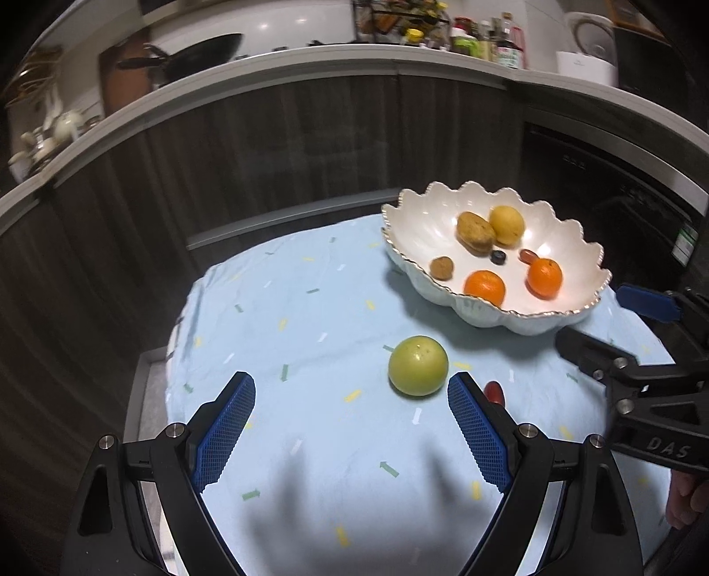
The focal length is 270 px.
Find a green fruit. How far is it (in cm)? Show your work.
Pixel: (419, 360)
Endpoints: (388, 365), (448, 365)
Apparent span = 448 − 388 = 60 px
Actual span ≈ 4.5 cm
Distance = focal length × actual span / apparent span = 270 × 4.5 / 60 = 20.2 cm
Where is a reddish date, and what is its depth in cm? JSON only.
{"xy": [493, 391], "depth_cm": 18.7}
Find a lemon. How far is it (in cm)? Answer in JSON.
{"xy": [505, 220], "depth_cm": 31.4}
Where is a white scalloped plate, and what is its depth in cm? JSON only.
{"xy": [419, 231], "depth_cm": 34.8}
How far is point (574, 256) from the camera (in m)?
0.265
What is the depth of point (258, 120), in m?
0.465
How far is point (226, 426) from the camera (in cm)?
7.9
